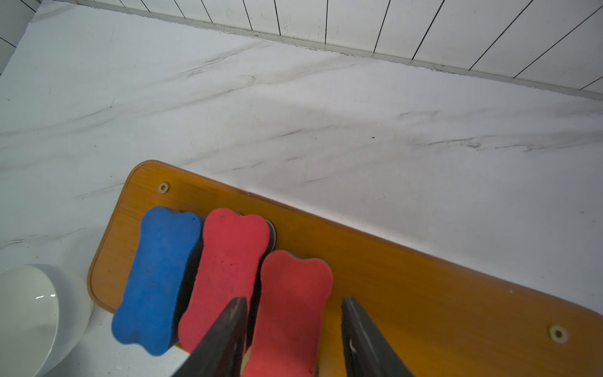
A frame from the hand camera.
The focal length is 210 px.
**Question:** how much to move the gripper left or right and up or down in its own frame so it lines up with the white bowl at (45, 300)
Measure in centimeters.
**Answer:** The in-plane displacement from the gripper axis to the white bowl at (45, 300) amounts to 28.6 centimeters to the left and 12.7 centimeters down.

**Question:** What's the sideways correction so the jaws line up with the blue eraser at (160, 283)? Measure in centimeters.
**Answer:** With respect to the gripper tips, the lateral displacement of the blue eraser at (160, 283) is 7.3 centimeters to the left.

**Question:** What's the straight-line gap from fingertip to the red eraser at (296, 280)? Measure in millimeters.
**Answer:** The separation between the fingertips and the red eraser at (296, 280) measures 14 millimeters.

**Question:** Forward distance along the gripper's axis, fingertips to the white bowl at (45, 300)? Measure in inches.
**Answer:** The approach depth from the fingertips to the white bowl at (45, 300) is about 3.8 inches.

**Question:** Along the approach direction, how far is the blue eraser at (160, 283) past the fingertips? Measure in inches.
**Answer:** Depth-wise, along the approach, the blue eraser at (160, 283) lies in front of the fingers by 0.7 inches.

